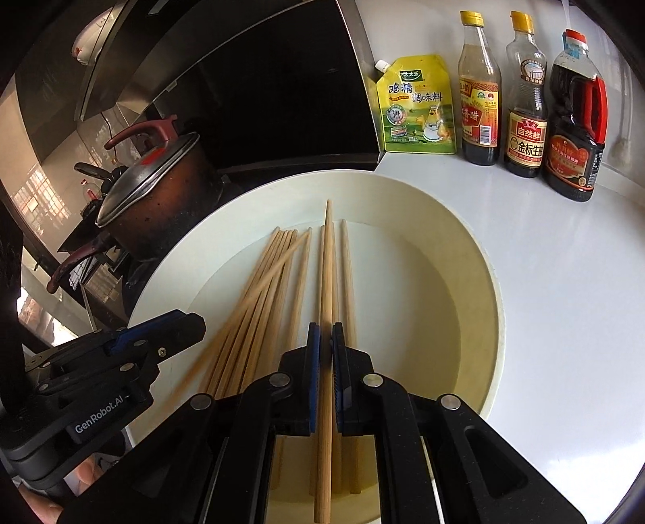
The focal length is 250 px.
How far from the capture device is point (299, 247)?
0.822ft

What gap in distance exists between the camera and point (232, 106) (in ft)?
1.291

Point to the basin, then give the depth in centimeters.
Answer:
(492,290), 10.7 centimeters

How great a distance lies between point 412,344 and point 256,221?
0.205 meters

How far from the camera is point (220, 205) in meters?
0.307

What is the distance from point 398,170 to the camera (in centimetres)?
34.3

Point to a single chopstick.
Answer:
(329, 250)

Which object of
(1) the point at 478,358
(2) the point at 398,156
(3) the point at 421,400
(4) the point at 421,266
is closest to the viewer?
(3) the point at 421,400

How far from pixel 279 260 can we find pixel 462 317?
0.561 feet

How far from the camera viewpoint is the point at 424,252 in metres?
0.201

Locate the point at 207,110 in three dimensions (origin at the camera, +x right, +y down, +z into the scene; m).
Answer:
(-0.260, -0.369, 0.421)

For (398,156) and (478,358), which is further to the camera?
(398,156)

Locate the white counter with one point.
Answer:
(564, 262)

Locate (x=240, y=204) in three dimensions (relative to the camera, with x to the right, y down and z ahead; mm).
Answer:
(-90, -76, 250)

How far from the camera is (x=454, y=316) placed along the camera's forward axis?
16.2cm

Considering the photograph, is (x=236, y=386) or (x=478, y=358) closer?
(x=478, y=358)

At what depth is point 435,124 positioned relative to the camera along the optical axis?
0.315 m

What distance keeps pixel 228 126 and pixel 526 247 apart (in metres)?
0.571

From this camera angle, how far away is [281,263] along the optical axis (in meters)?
0.239

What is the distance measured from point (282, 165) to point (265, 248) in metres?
0.284
